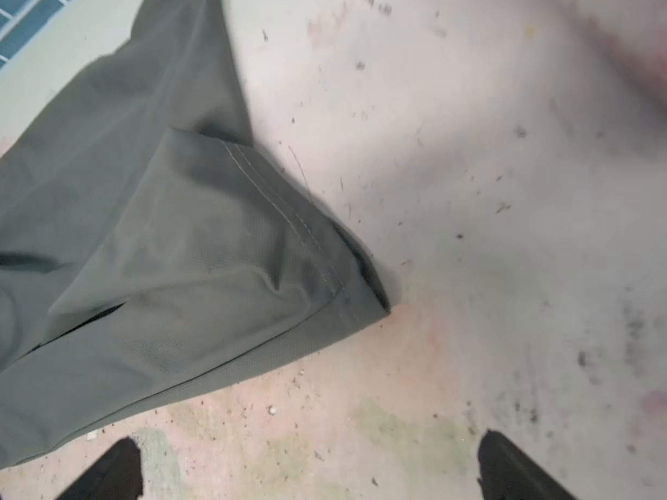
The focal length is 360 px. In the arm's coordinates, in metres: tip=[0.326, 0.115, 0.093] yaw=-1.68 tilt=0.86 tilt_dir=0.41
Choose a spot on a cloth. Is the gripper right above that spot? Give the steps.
Cloth: at (117, 272)
Going straight down, the gripper lands at: (391, 405)
Gap right in the image ≈ -0.151 m
Gap up in the image ≈ 0.065 m
Image right, in the arm's axes = (cos(yaw), sin(yaw)) = (cos(-1.68), sin(-1.68)) = (-0.109, -0.994)
Image up, in the arm's axes = (-sin(yaw), cos(yaw)) = (0.994, -0.109)
Move = gap right × image right + gap up × image up = -0.151 × (-0.109, -0.994) + 0.065 × (0.994, -0.109) = (0.081, 0.143) m
Target = tip + move = (0.326, 0.115) + (0.081, 0.143) = (0.407, 0.258) m
Distance to move = √(0.081² + 0.143²) = 0.164 m
Lined up (within 0.02 m)? 0.164 ≥ 0.02, so no
